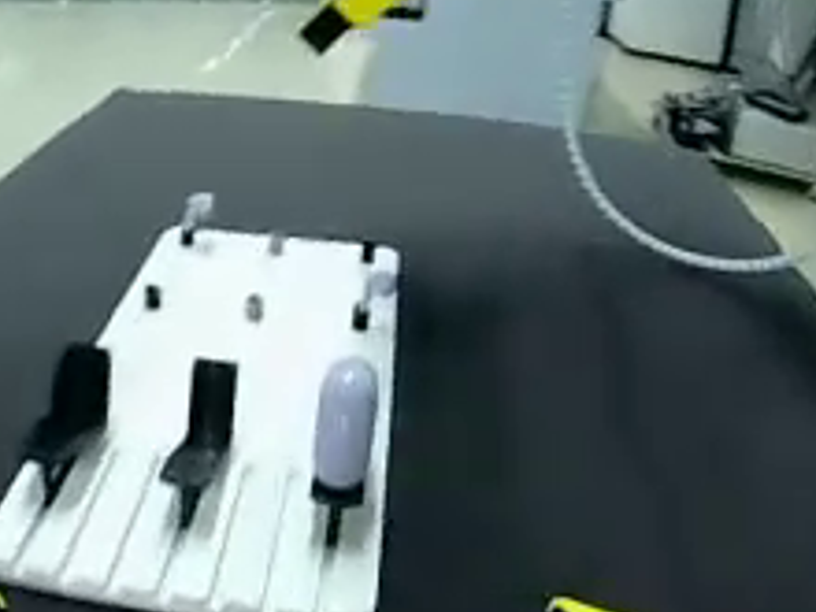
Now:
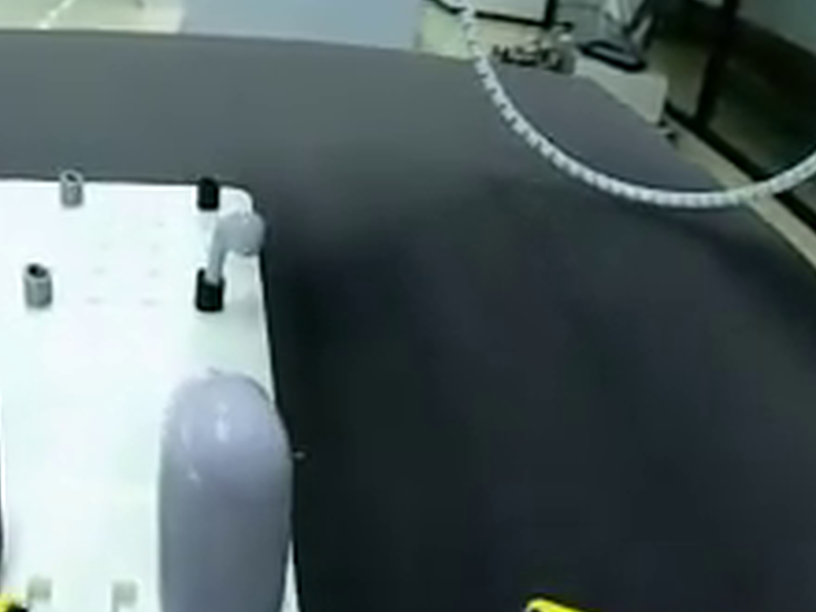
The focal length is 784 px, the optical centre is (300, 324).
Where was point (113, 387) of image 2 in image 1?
[299, 371]
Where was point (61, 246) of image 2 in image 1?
[270, 282]
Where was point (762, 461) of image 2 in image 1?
[714, 457]
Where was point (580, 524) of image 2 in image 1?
[565, 474]
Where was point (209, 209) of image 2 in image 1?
[367, 262]
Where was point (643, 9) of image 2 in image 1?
[808, 58]
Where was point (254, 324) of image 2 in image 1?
[386, 339]
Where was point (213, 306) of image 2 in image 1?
[362, 326]
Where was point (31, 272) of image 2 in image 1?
[251, 298]
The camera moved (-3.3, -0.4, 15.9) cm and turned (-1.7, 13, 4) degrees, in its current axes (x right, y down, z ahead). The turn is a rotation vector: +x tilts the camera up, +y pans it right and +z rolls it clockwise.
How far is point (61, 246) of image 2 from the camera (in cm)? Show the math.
Match in image 1: (270, 282)
Lens distortion: too large to triangulate
Depth: about 29.5 cm
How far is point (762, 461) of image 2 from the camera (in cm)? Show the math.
Match in image 1: (714, 457)
Lens distortion: too large to triangulate
Depth: about 23.8 cm
